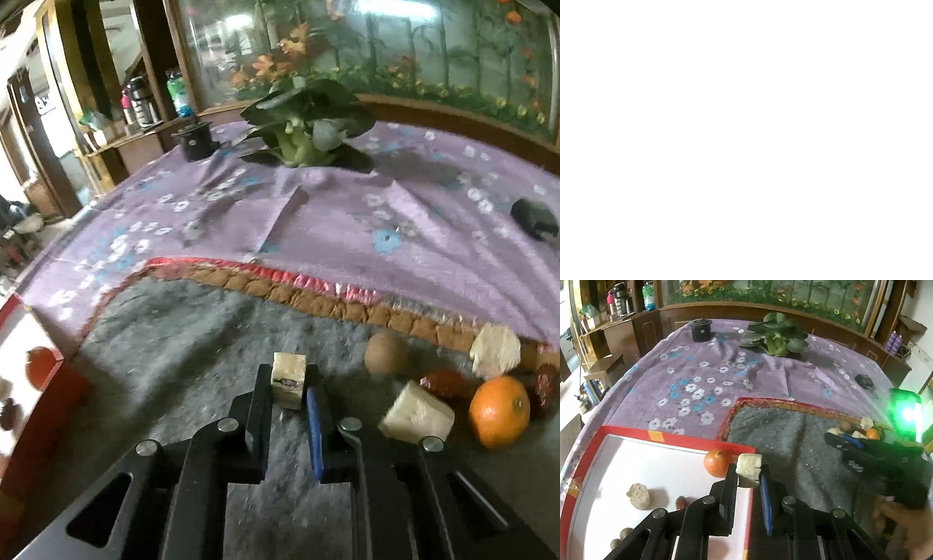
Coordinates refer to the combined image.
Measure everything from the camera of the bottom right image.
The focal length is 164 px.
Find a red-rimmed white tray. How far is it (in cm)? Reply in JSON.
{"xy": [670, 438], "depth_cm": 19.8}
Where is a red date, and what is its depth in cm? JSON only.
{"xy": [681, 502], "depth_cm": 15.3}
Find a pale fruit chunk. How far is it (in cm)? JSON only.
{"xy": [749, 469], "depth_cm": 10.7}
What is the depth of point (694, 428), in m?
0.243
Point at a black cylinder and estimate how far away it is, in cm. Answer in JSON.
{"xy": [702, 329], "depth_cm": 40.0}
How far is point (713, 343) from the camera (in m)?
0.417
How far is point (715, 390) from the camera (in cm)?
29.4
